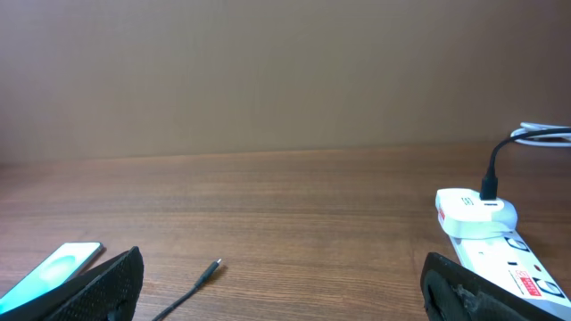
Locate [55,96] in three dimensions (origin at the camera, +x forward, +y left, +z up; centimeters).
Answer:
(69.0, 54.7, 15.1)

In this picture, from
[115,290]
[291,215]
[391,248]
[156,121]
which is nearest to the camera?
[115,290]

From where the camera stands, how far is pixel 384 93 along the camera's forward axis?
557mm

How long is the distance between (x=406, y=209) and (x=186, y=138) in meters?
0.50

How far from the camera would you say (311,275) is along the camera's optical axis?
320mm

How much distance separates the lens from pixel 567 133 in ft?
1.67

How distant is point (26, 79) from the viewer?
2.243 feet

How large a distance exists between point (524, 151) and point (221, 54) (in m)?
0.59

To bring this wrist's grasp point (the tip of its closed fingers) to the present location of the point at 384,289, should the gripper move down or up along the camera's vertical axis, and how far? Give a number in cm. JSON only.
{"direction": "down", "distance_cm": 9.7}

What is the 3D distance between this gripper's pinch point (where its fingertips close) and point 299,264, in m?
0.26

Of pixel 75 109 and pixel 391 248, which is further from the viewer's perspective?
pixel 75 109

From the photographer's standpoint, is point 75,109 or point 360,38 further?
point 75,109

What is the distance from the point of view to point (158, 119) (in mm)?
669

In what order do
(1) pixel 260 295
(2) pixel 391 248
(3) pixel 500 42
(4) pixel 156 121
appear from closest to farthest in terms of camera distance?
(1) pixel 260 295 → (2) pixel 391 248 → (3) pixel 500 42 → (4) pixel 156 121

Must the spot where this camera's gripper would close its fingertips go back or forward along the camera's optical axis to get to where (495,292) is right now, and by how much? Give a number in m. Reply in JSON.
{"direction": "back", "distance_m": 0.028}

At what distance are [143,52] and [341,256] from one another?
561mm

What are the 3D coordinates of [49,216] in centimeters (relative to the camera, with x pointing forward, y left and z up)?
(51.4, 41.8, -10.2)

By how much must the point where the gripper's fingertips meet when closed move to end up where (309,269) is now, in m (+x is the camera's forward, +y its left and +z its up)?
(0.234, -0.030, -0.091)

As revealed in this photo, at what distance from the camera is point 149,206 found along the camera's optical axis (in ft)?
1.64

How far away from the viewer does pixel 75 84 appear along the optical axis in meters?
0.67

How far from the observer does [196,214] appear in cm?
45.9

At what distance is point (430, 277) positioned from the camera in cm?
9.0

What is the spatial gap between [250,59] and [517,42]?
46.9 cm

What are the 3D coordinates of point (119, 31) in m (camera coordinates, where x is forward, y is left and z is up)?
(0.592, 0.336, 0.264)

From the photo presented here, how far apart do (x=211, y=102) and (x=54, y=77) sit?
1.255 ft

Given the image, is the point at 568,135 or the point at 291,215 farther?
the point at 568,135

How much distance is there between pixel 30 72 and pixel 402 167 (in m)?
0.85
